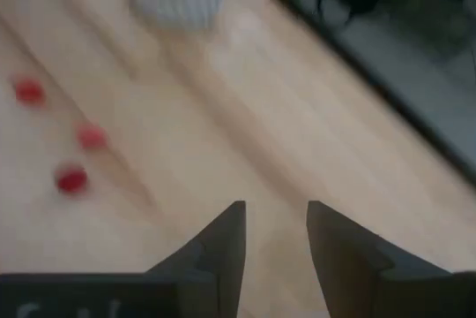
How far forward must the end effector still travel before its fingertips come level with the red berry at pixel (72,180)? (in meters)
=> Around 0.142 meters
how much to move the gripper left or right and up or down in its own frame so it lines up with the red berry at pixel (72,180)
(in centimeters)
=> 17.7 centimeters to the left, then 5.4 centimeters down
